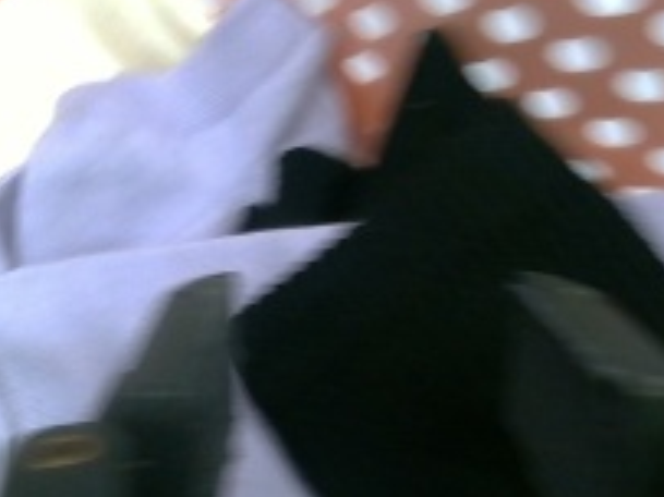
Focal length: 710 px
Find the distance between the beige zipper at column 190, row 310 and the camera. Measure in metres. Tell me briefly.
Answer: I don't see a beige zipper.
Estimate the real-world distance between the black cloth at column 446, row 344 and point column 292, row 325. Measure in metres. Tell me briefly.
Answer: Around 0.028m, point to point.
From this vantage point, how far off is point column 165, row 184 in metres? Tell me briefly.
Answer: Looks like 0.165m.
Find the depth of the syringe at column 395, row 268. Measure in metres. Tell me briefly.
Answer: I can't find the syringe in this picture.
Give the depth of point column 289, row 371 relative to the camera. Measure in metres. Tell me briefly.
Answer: It's about 0.131m away.
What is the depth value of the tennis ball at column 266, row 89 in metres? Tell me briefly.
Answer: I don't see a tennis ball.
